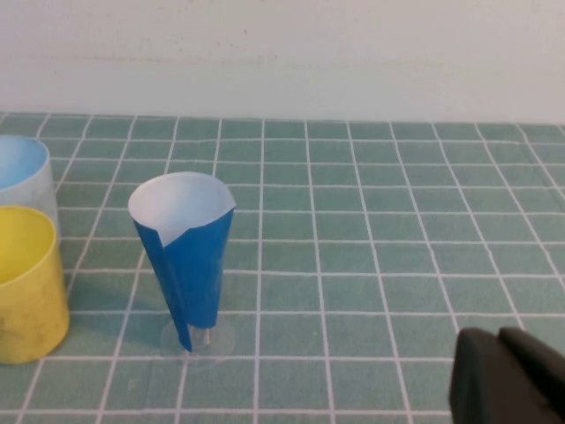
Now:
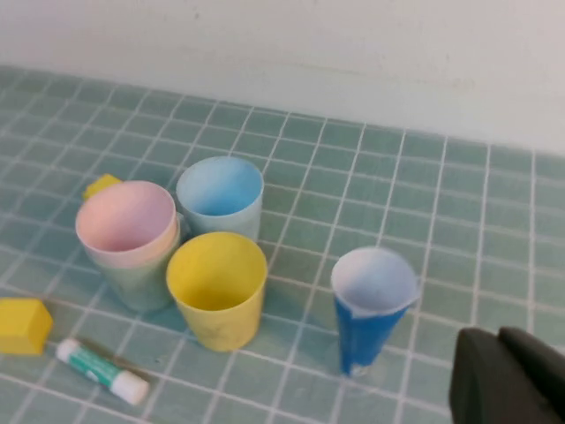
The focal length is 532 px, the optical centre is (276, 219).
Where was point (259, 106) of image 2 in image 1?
[57, 114]
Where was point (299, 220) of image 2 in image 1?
[113, 210]
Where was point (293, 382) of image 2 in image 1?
[122, 376]
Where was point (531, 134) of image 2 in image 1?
[339, 101]
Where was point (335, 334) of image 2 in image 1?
[170, 313]
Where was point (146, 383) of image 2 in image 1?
out of view
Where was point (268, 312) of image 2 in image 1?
[81, 308]
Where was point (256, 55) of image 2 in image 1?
[40, 52]
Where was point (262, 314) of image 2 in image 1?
[72, 312]
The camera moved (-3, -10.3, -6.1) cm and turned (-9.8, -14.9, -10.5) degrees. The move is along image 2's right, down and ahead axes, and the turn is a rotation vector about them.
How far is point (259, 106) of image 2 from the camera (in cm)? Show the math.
Same point in image 1: (57, 114)
Lens distortion: small
Corrected for the turn = (57, 114) rotated by (9.8, 14.9, 10.5) degrees = (229, -1)
Shift in y = -1 - 106 = -107 px
Pixels from centre = -1 - 219 = -220 px
Depth = (focal length * move down - pixels from centre * move ahead) / shift = (532 * (-10.3) - (-220) * (-6.1)) / (-107) = (-5479.6 - 1342) / (-107) = -6821.6 / (-107) = 63.8 cm
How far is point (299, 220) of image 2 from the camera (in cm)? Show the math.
Same point in image 1: (113, 210)
Lens distortion: small
Corrected for the turn = (113, 210) rotated by (9.8, 14.9, 10.5) degrees = (266, 104)
Shift in y = 104 - 220 = -116 px
Pixels from centre = 104 - 219 = -115 px
Depth = (focal length * move down - pixels from centre * move ahead) / shift = (532 * (-10.3) - (-115) * (-6.1)) / (-116) = (-5479.6 - 701.5) / (-116) = -6181.1 / (-116) = 53.3 cm
